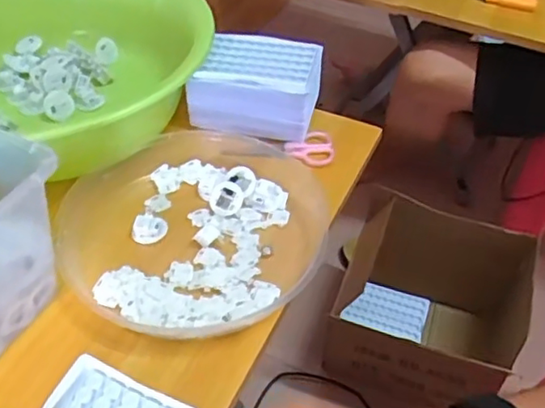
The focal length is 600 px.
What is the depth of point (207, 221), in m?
0.534
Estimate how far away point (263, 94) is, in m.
0.628
